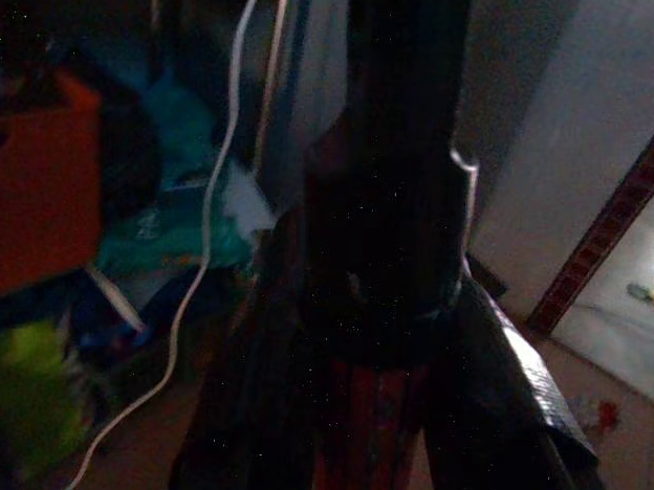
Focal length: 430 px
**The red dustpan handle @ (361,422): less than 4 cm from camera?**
No.

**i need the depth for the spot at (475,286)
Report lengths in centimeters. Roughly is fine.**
About 7 cm.

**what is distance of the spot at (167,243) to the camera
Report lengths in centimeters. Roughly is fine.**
About 60 cm.

